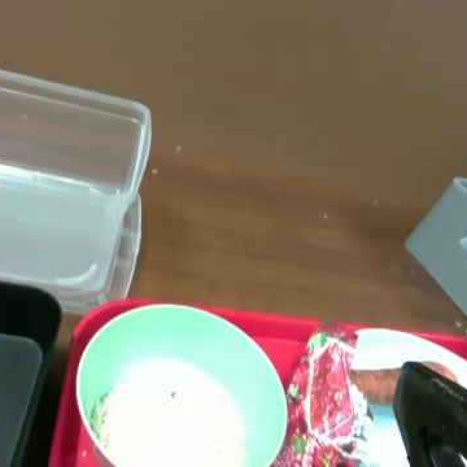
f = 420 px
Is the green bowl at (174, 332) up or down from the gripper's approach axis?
Move down.
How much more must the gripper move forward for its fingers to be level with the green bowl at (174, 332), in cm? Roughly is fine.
It's 16cm.
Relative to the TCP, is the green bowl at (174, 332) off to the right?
no
